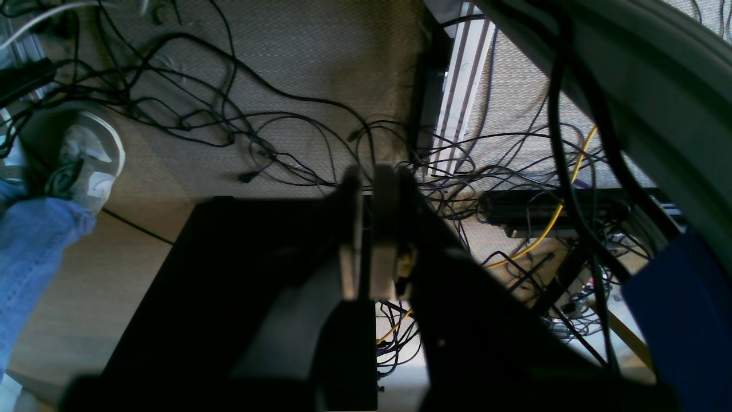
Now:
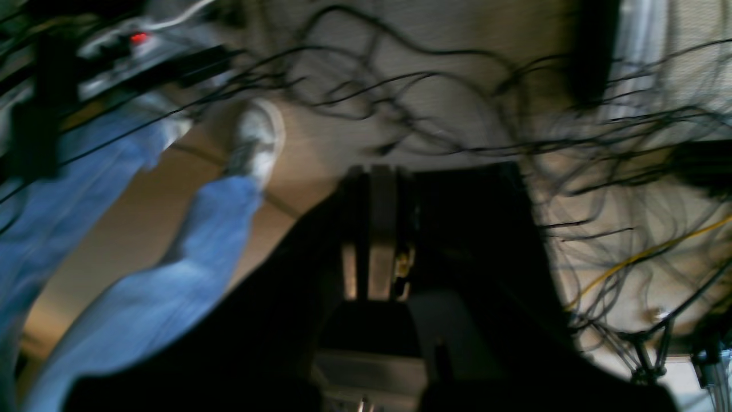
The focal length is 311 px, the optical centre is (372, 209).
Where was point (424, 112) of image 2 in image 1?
[284, 147]
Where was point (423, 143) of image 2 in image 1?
[286, 174]
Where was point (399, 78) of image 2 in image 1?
[259, 114]
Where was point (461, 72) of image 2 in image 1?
[319, 118]
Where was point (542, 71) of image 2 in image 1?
[387, 127]
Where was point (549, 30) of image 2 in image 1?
[391, 95]
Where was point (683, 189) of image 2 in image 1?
[492, 223]
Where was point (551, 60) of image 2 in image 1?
[394, 119]
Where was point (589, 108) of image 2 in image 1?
[423, 159]
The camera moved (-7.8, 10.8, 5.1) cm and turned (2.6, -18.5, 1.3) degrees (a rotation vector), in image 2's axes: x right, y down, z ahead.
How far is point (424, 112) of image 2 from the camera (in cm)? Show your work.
In image 1: (284, 147)
Lens distortion: small
Corrected for the turn = (284, 147) rotated by (-2.6, 18.5, -1.3) degrees = (386, 164)
Disparity in y = 164 - 112 = 52 px
Pixels from centre = 164 - 209 = -45 px
Depth = (focal length * move down - pixels from centre * move ahead) / disparity = (311 * 10.8 - (-45) * 5.1) / 52 = (3358.8 - (-229.5)) / 52 = 3588.3 / 52 = 69.0 cm
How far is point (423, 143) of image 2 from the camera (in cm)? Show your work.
In image 1: (286, 174)
Lens distortion: small
Corrected for the turn = (286, 174) rotated by (-2.6, 18.5, -1.3) degrees = (388, 190)
Disparity in y = 190 - 143 = 47 px
Pixels from centre = 190 - 209 = -19 px
Depth = (focal length * move down - pixels from centre * move ahead) / disparity = (311 * 10.8 - (-19) * 5.1) / 47 = (3358.8 - (-96.9)) / 47 = 3455.7 / 47 = 73.5 cm
